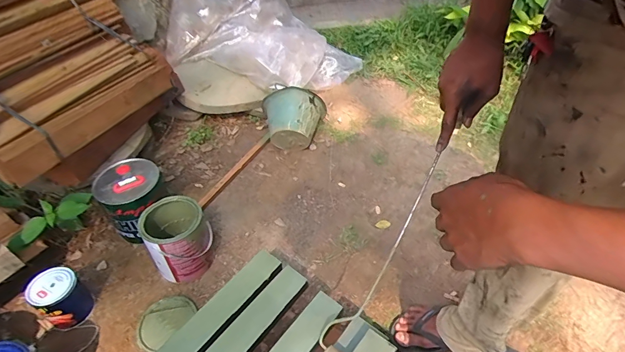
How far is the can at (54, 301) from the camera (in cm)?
94.2
